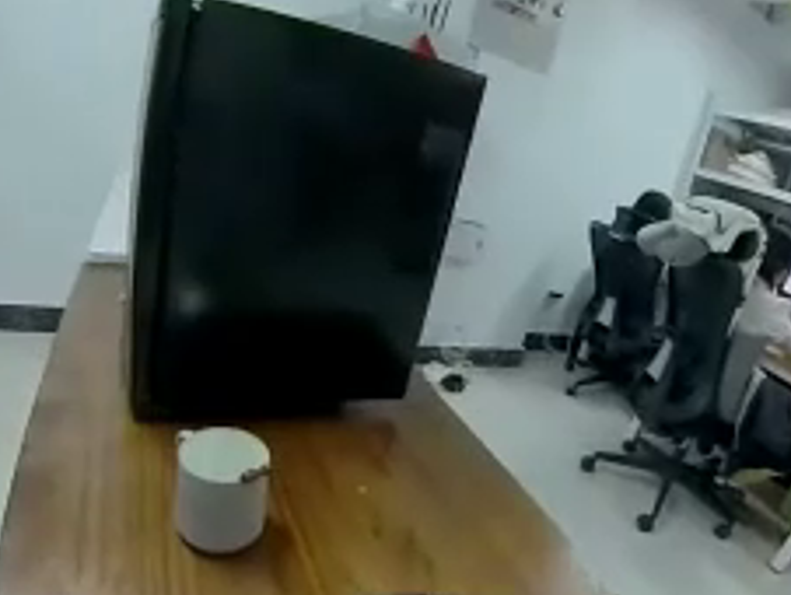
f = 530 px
the container span: 116 millimeters.
the container aperture needed: 80 millimeters.
the container depth from viewpoint: 426 millimeters.
